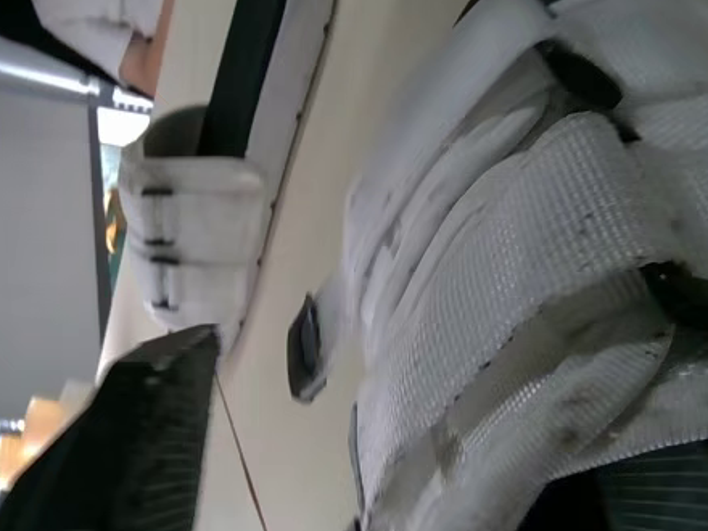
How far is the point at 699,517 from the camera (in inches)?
2.51

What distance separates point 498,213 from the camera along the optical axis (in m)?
0.078

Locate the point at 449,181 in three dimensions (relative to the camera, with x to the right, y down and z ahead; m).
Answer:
(0.014, -0.012, 0.095)

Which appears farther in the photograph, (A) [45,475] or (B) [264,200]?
(B) [264,200]

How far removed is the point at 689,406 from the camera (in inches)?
2.46

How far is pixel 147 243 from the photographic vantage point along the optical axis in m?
0.335

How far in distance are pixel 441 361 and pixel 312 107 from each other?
0.266 meters

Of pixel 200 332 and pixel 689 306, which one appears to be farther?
pixel 200 332

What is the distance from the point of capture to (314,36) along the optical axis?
1.021 feet

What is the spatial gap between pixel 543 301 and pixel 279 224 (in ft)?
0.935

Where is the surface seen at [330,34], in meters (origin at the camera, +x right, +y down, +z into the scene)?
(-0.011, -0.112, 0.313)

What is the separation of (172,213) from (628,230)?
29.2cm

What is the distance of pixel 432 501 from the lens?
7.5 cm

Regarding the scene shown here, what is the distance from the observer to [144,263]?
1.134 ft

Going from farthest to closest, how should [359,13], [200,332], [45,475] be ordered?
[359,13], [200,332], [45,475]

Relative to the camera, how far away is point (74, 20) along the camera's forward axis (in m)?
1.168

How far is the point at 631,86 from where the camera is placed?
93mm

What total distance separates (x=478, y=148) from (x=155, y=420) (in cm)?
5.7

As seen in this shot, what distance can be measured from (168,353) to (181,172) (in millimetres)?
257

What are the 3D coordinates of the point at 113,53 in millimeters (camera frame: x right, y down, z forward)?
(-453, -398, 1202)

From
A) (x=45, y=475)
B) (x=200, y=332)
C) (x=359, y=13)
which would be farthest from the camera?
(x=359, y=13)

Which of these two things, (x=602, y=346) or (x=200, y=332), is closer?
(x=602, y=346)
